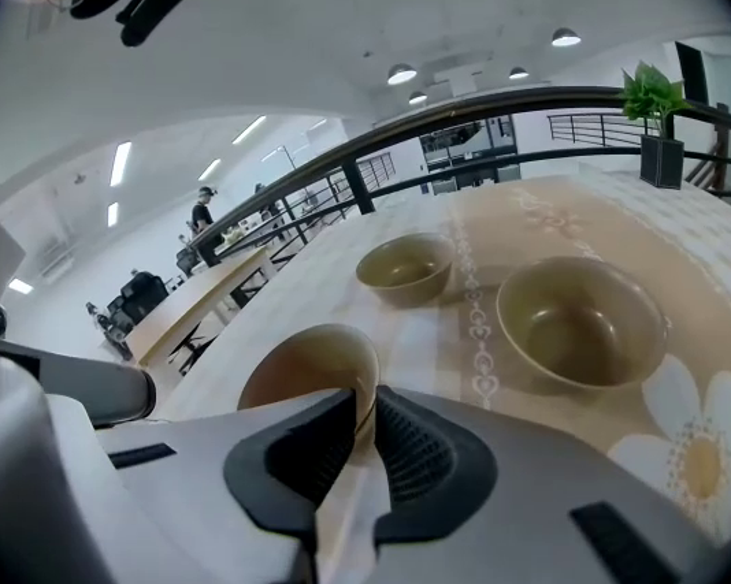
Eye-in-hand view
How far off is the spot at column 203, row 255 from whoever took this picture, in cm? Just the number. 144.9
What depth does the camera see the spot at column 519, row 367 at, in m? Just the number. 0.130
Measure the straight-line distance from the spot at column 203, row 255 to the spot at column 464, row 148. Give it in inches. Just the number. 275.5
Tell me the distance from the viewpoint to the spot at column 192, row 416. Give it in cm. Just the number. 20.4
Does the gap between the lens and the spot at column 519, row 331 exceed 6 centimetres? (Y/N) Y.
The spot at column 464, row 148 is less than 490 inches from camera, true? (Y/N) Y.
